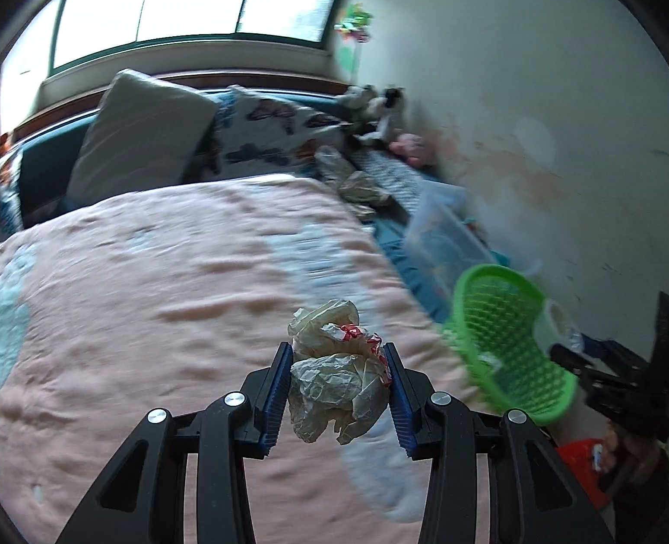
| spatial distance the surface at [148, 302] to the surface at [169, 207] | 0.181 metres. |
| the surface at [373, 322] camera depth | 0.299 metres. |
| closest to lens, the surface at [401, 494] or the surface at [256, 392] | The surface at [256, 392]. |
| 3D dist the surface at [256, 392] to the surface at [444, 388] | 0.241 metres. |
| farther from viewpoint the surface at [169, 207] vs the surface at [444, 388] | The surface at [169, 207]. |
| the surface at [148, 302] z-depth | 0.236 metres. |
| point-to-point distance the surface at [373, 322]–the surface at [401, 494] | 0.191 metres. |
